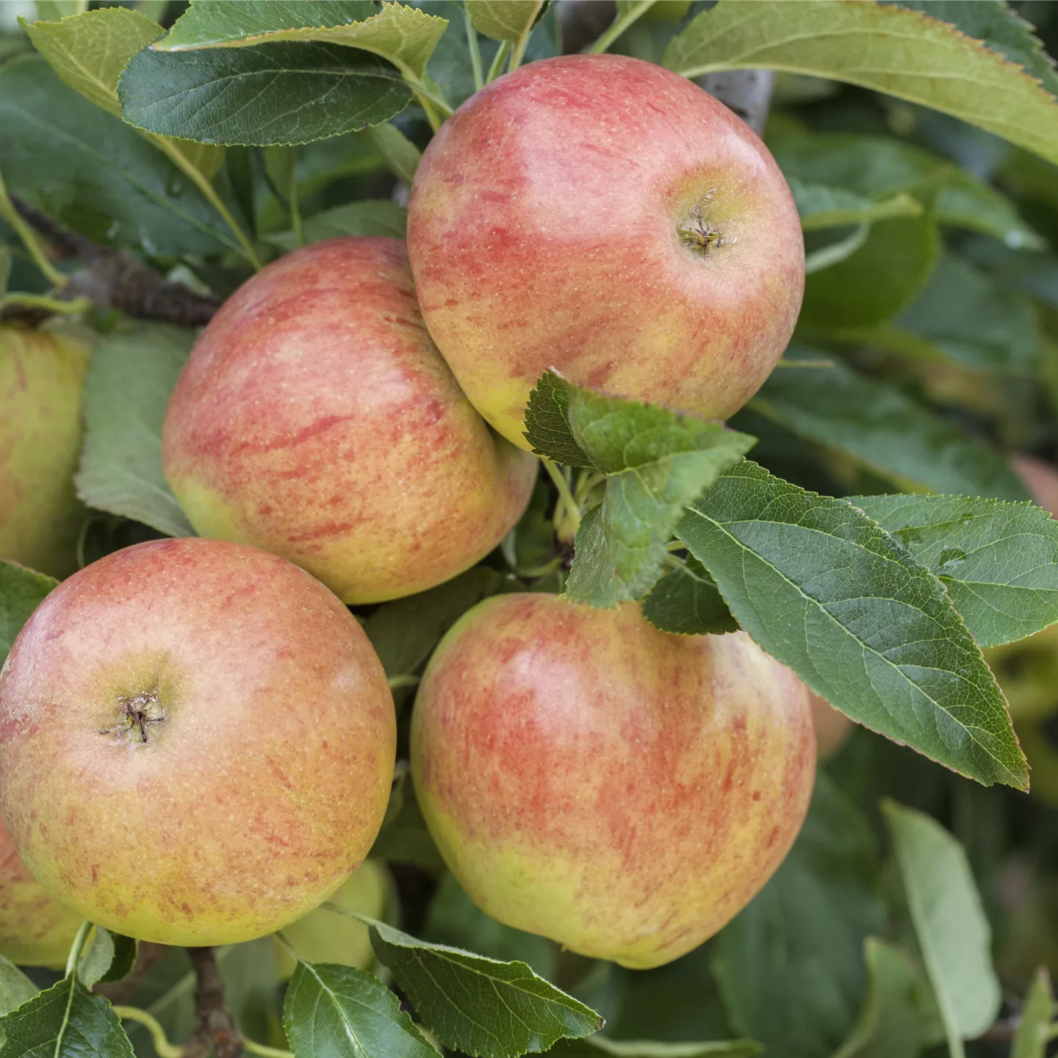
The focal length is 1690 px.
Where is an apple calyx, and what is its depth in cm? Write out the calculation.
Position in the image: (137, 716)
Edge pixels: (117, 738), (156, 688)
Span in the image = √((156 − 117)² + (738 − 688)²) = 63 px
Real span ≈ 1.1 cm
Depth = focal length × real span / span in the image = 1690 × 1.1 / 63 = 29.5 cm
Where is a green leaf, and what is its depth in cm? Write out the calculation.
Position in the image: (854, 619)
Edge pixels: (711, 489), (1026, 774)
Span in the image = √((1026 − 711)² + (774 − 489)²) = 425 px
Real span ≈ 7.3 cm
Depth = focal length × real span / span in the image = 1690 × 7.3 / 425 = 29.0 cm
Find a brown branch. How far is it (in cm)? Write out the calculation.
Position in the image: (120, 278)
Edge pixels: (12, 200), (206, 322)
Span in the image = √((206 − 12)² + (322 − 200)²) = 229 px
Real span ≈ 5.6 cm
Depth = focal length × real span / span in the image = 1690 × 5.6 / 229 = 41.3 cm
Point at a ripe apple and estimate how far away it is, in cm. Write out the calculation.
Position in the image: (607, 771)
Edge pixels: (414, 711), (795, 835)
Span in the image = √((795 − 414)² + (835 − 711)²) = 401 px
Real span ≈ 7.6 cm
Depth = focal length × real span / span in the image = 1690 × 7.6 / 401 = 32.0 cm
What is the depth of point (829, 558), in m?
0.295
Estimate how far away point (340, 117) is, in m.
0.322
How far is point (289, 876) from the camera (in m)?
0.297
